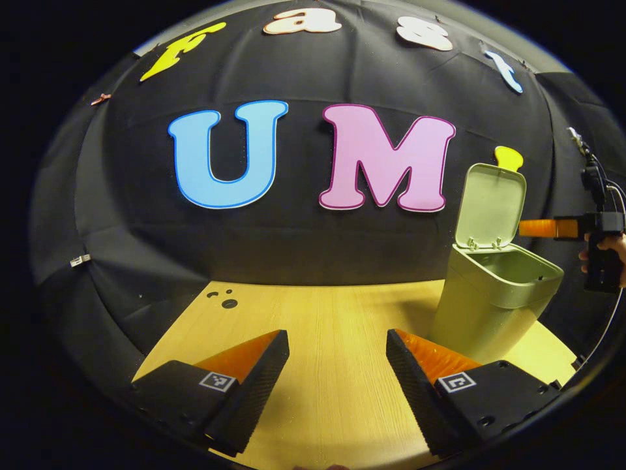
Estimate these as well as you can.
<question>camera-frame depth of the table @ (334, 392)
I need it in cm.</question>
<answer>28.5</answer>
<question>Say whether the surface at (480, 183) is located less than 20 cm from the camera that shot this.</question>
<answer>No</answer>
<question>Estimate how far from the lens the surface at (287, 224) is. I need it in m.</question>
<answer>0.553</answer>
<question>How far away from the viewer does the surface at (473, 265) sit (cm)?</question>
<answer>26.4</answer>
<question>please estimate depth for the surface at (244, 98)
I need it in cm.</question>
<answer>38.9</answer>
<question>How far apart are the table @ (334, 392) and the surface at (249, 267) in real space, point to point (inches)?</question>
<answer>18.6</answer>
